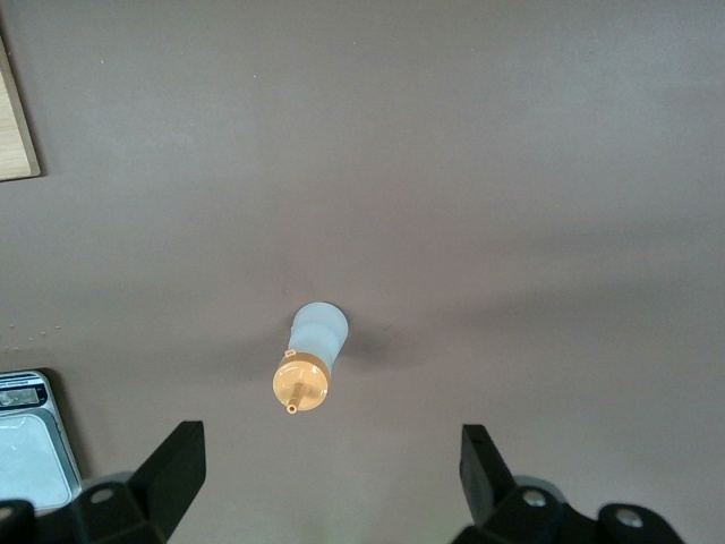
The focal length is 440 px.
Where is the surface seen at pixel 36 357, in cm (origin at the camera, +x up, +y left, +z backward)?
(-11.4, 44.8, -59.2)

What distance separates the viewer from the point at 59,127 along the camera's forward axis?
1.695 feet

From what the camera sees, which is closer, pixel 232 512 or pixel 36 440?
pixel 36 440

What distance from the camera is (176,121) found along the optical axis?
1.679ft

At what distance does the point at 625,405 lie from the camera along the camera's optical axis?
0.587m

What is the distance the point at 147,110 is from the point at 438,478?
61.3cm

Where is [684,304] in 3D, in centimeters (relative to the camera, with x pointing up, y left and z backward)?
(-3.9, -40.5, -55.1)

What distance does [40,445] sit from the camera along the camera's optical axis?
58.3cm

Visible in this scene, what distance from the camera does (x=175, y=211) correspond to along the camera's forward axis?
53.8cm

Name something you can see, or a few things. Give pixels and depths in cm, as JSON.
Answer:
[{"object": "bottle", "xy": [308, 365], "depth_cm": 41.2}]

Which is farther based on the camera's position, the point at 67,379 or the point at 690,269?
the point at 67,379

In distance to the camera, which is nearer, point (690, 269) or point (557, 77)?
point (557, 77)

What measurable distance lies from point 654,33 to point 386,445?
0.596 metres

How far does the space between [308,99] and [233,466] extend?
508mm

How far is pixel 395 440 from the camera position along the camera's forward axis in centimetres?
60.8

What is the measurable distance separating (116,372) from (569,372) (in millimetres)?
610

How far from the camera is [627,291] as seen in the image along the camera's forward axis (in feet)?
1.799

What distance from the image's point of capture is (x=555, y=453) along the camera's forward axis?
0.608 m
